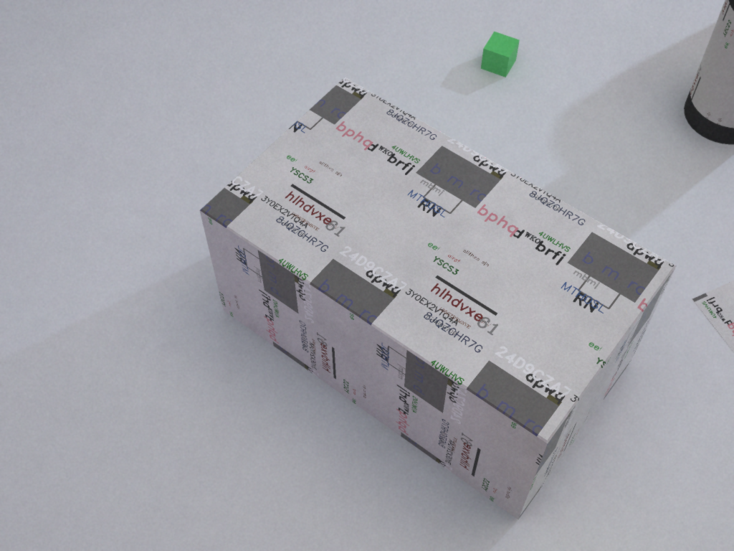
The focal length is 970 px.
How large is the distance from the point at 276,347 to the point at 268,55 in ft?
0.730

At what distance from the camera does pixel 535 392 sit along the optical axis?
40.8cm

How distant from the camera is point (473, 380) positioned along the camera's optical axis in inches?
16.18

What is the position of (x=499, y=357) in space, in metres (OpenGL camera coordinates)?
(0.057, -0.035, -0.417)

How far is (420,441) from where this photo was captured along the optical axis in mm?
484

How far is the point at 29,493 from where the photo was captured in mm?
481

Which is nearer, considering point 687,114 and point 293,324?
point 293,324

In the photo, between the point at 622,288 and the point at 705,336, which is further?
the point at 705,336

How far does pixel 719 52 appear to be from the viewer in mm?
561

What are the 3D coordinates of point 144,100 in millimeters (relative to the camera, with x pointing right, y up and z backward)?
(-143, 113, -625)

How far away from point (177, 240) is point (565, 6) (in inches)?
12.47

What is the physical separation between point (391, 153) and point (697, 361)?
201 mm

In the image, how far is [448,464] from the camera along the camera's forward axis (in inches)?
18.95

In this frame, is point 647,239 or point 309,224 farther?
point 647,239

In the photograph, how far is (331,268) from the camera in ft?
1.451

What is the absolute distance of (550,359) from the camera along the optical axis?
41.7cm

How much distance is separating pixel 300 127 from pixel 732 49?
25.3cm
